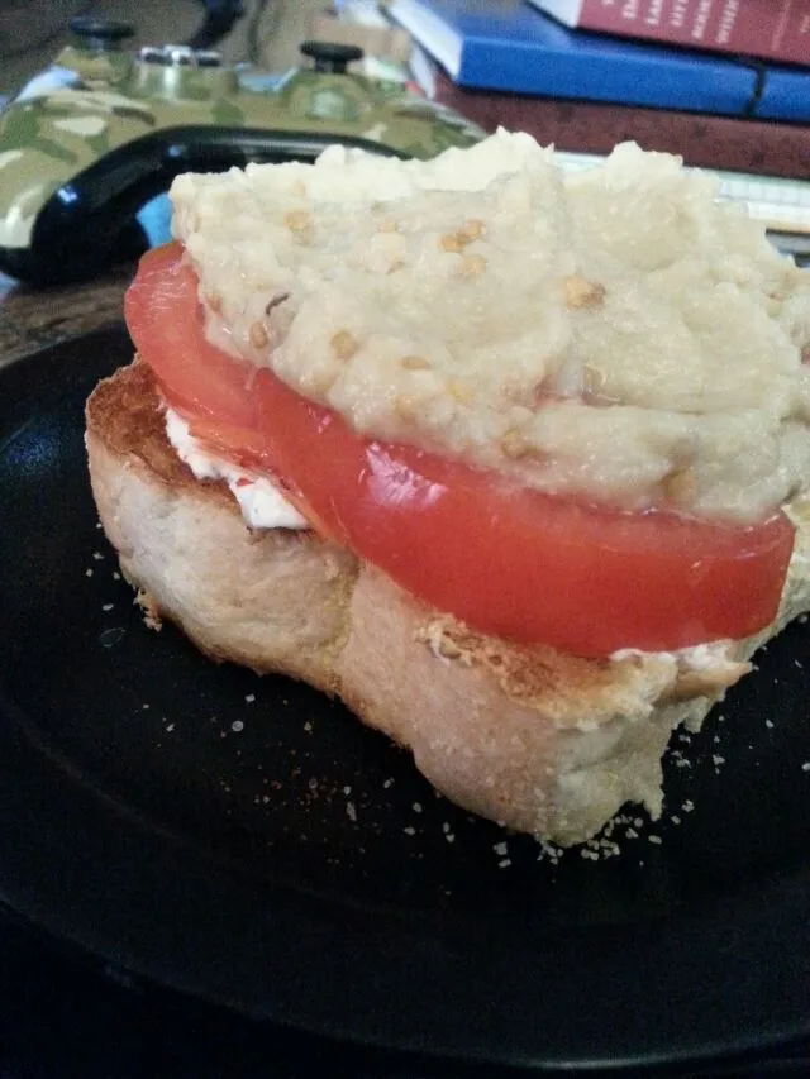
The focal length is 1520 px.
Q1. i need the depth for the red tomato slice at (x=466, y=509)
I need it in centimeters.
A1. 16.2cm.

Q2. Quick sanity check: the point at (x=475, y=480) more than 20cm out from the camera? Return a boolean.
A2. False

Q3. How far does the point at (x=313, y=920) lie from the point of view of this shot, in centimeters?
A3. 15.5cm.

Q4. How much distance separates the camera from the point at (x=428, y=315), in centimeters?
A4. 17.0cm.

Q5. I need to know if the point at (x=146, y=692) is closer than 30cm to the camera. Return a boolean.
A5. True

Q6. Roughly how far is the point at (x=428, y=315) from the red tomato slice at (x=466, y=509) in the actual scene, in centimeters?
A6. 2.4cm.

